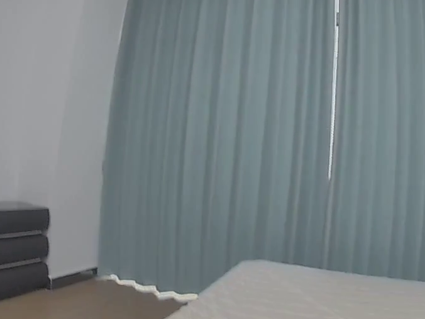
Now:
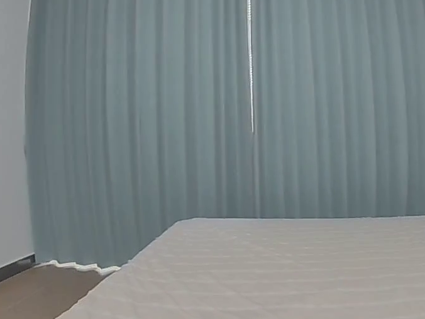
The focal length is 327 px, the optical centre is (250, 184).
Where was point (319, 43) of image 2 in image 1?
[406, 91]
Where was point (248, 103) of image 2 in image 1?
[327, 148]
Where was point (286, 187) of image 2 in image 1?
[357, 239]
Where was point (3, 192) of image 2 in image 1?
[76, 205]
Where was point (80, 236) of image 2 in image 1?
[143, 257]
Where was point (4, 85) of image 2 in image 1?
[89, 103]
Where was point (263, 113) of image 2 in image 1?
[341, 160]
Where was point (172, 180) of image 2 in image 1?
[242, 216]
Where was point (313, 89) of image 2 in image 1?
[396, 140]
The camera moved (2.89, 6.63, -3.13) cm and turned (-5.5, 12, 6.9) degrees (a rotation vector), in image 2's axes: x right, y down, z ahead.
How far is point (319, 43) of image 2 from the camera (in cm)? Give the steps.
Same point in image 1: (406, 91)
Lens distortion: too large to triangulate
Estimated depth ≈ 191.3 cm
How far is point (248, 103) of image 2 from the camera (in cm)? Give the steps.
Same point in image 1: (327, 148)
Lens distortion: small
With the camera's turn undone = (327, 148) rotated by (5.5, -12, -6.9) degrees = (251, 112)
Shift in y = 112 - 103 = 9 px, too small to triangulate
Estimated depth ≈ 197.0 cm
